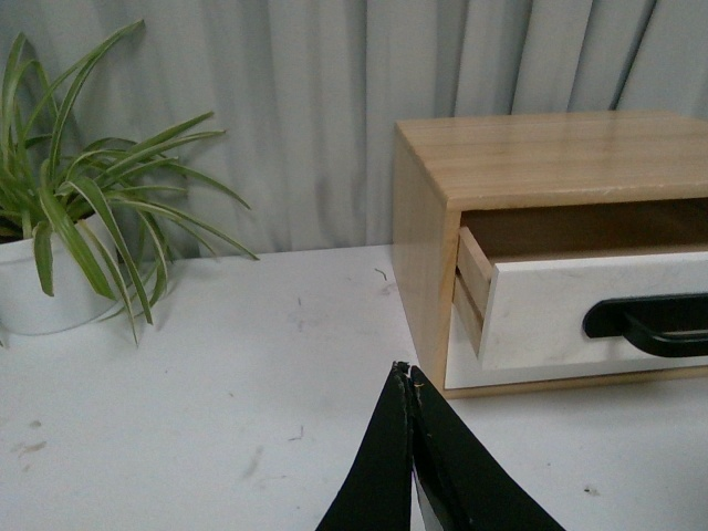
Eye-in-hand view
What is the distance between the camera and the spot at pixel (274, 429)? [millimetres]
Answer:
400 millimetres
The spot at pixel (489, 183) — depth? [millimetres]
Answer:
341 millimetres
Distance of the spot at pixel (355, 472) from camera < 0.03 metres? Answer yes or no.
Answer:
no
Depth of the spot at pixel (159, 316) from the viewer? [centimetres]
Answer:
54.9 centimetres
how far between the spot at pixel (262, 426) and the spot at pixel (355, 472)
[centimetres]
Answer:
36.4 centimetres
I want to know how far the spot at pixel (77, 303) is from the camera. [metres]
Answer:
0.519 metres
